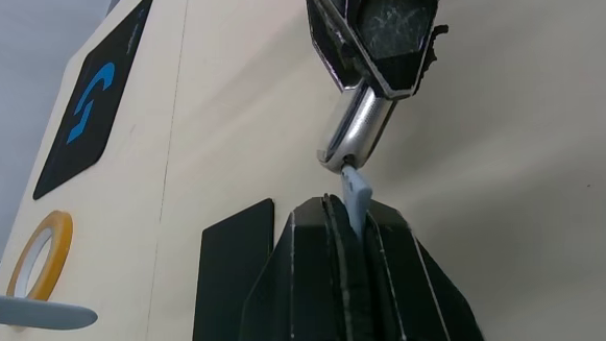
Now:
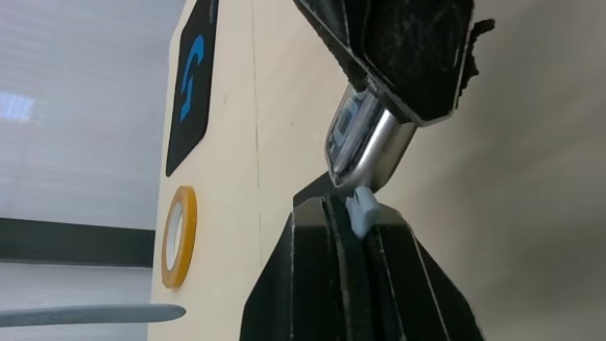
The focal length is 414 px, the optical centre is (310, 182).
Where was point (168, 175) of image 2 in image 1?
[36, 199]
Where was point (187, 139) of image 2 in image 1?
[72, 163]
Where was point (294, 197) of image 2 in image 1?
[202, 229]
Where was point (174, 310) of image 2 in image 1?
[85, 313]
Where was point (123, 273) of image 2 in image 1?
out of view
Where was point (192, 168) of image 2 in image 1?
[72, 194]
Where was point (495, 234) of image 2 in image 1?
hidden
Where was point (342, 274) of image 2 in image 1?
on the gripper
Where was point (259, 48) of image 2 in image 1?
[182, 87]
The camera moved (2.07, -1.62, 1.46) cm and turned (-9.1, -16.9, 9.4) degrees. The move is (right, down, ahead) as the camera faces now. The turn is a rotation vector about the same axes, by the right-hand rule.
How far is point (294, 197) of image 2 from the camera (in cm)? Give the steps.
Match in image 1: (202, 229)
Lens distortion: small
With the camera's turn undone = (202, 229) rotated by (9.1, 16.9, -9.4) degrees = (330, 169)
Parallax in x = 330 - 294 = 36 px
Pixels from centre = 330 - 310 = 20 px
Depth = (focal length * move right - pixels from centre * move ahead) / parallax = (414 * 2.07 - 20 * 1.46) / 36 = (856.98 - 29.2) / 36 = 827.78 / 36 = 23.0 cm
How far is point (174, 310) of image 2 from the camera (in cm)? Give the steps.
Match in image 1: (85, 313)
Lens distortion: small
With the camera's turn undone = (85, 313) rotated by (9.1, 16.9, -9.4) degrees = (245, 255)
Parallax in x = 245 - 174 = 71 px
Pixels from centre = 245 - 310 = -65 px
Depth = (focal length * move right - pixels from centre * move ahead) / parallax = (414 * 2.07 - (-65) * 1.46) / 71 = (856.98 - (-94.9)) / 71 = 951.88 / 71 = 13.4 cm
